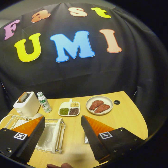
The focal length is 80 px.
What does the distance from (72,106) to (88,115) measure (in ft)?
0.509

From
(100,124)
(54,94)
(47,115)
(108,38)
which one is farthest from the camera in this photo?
(54,94)

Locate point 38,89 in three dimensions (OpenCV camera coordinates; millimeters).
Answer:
(-467, 58, 684)

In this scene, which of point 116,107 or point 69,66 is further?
point 69,66

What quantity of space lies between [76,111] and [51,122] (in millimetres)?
191

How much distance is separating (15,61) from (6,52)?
0.210m

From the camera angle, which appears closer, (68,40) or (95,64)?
(68,40)

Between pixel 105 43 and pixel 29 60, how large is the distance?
73.1 cm

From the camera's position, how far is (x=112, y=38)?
1.870 feet

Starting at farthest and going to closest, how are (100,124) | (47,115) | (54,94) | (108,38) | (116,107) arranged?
(54,94) > (108,38) > (116,107) > (47,115) > (100,124)

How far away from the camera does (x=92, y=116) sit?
18.41 inches

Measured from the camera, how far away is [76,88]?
0.746 meters

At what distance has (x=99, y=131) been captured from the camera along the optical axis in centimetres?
8.6

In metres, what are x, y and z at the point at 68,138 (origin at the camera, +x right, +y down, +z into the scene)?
(-0.060, 0.331, 0.297)

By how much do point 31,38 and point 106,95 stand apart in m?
0.935

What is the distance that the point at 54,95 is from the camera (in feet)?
2.445

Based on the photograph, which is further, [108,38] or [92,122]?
[108,38]

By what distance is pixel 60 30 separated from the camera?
1.602 ft

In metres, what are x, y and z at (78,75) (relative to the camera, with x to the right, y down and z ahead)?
(-0.052, -0.086, 0.693)

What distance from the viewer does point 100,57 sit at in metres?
0.646

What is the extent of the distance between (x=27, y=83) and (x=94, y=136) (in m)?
0.830

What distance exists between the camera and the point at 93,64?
666 mm

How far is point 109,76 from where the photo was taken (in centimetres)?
73.5
